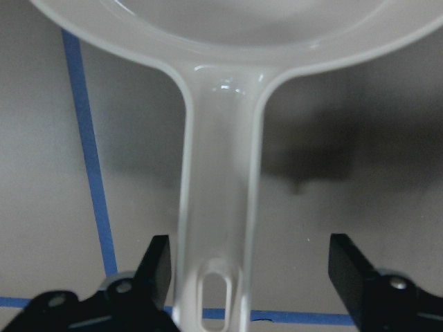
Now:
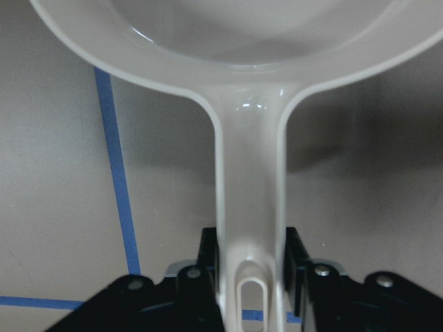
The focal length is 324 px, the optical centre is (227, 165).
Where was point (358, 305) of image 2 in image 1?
on the gripper
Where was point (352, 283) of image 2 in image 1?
on the gripper
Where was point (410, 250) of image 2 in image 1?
[398, 246]
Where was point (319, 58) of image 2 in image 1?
[303, 41]
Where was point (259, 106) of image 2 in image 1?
[237, 90]
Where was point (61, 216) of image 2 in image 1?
[33, 209]
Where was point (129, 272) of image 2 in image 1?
[105, 266]
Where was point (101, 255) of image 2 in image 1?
[75, 251]
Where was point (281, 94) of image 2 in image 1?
[260, 78]
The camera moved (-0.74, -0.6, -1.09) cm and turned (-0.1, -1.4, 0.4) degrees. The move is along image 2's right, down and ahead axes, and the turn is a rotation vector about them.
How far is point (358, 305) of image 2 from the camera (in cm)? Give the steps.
Match in image 1: it moves with the camera, so can't triangulate
Depth: about 9.1 cm
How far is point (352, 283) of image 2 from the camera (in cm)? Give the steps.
Match in image 1: it moves with the camera, so can't triangulate
Depth: about 10.5 cm
